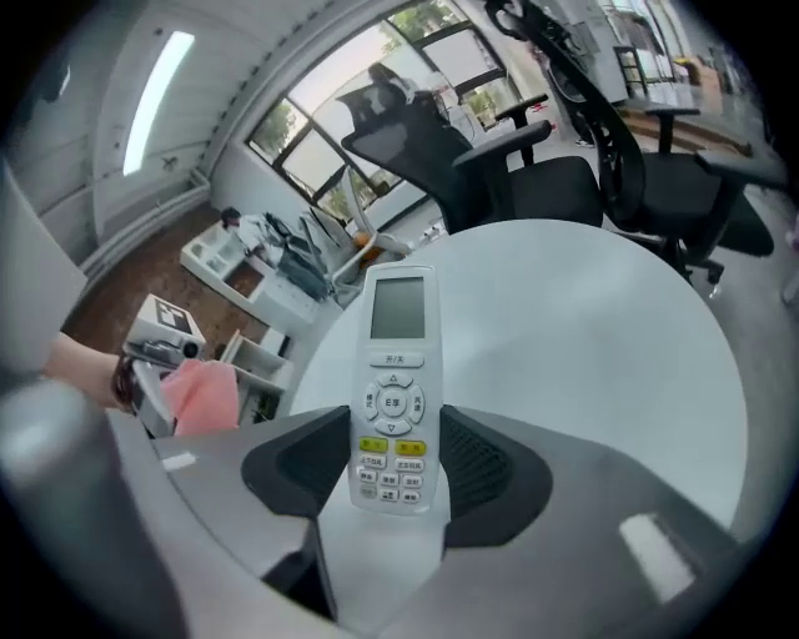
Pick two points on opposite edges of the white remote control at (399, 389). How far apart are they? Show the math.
True size ≈ 4.7 cm
Edge pixels: (353, 387), (441, 391)
Size in pixels = sqrt((441 - 353)^2 + (391 - 387)^2) = 88 px
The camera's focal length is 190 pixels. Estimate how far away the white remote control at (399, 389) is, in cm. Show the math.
Depth = focal length * true size / size in pixels = 190 * 4.7 / 88 = 10.1 cm
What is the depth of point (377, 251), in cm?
90.5
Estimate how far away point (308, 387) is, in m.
0.282
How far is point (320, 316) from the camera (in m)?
2.172
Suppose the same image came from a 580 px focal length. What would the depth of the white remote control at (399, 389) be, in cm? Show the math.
Depth = focal length * true size / size in pixels = 580 * 4.7 / 88 = 31.0 cm
